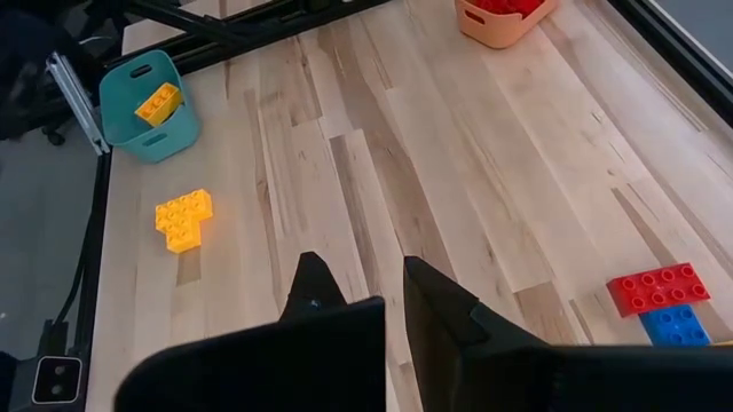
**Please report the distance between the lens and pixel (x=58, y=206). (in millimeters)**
About 1700 millimeters

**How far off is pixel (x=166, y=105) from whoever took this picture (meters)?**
About 0.530 meters

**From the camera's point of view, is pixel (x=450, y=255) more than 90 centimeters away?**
No

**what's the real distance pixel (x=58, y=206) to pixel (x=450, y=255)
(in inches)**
About 79.8 inches

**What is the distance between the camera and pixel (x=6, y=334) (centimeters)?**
About 144.7 centimeters

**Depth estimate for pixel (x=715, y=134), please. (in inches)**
About 15.0 inches

